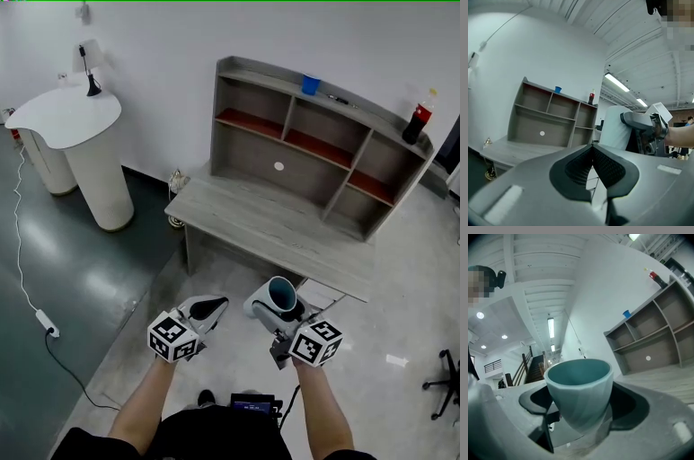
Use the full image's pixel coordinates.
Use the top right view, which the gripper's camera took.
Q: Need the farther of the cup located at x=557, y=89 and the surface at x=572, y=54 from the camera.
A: the surface at x=572, y=54
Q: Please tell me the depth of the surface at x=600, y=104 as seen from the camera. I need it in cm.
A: 437.9 centimeters
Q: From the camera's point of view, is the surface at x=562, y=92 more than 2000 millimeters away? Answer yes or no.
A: no
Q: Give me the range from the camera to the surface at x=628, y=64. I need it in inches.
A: 65.7 inches
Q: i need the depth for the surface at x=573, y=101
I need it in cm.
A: 89.2 centimeters
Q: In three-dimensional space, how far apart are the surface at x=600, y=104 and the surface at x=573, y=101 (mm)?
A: 3739 millimeters
